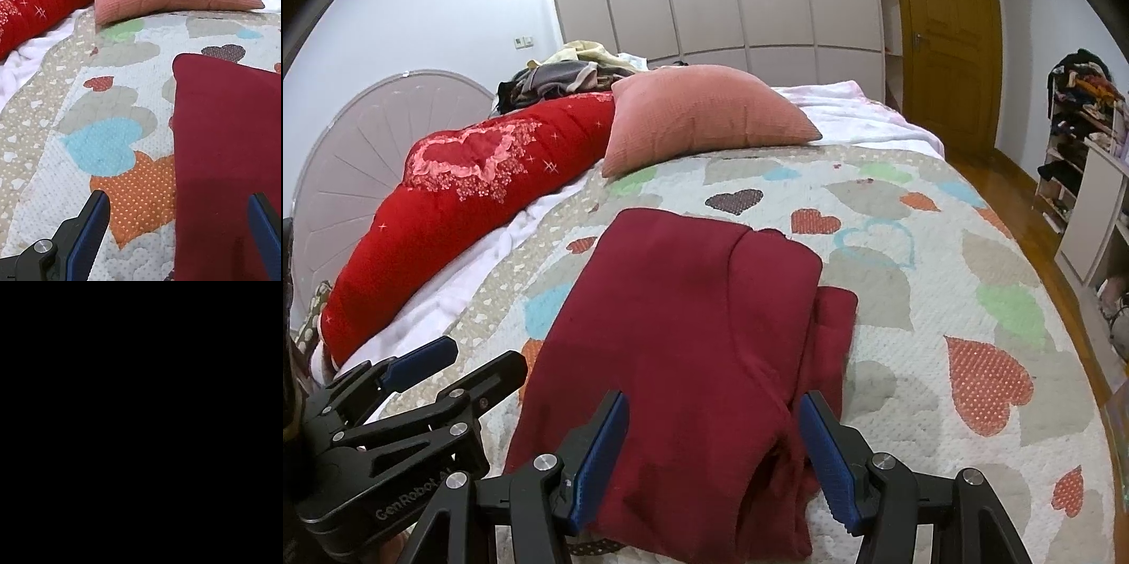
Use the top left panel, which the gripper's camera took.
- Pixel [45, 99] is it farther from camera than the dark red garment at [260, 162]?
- Yes.
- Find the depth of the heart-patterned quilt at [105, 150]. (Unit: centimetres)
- Approximately 27.5cm.
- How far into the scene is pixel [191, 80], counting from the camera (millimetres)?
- Approximately 236mm.
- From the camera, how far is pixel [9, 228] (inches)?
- Approximately 8.3in.
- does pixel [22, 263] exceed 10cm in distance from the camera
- No.
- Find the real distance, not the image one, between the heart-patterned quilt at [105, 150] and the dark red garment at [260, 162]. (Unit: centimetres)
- Approximately 16.2cm.
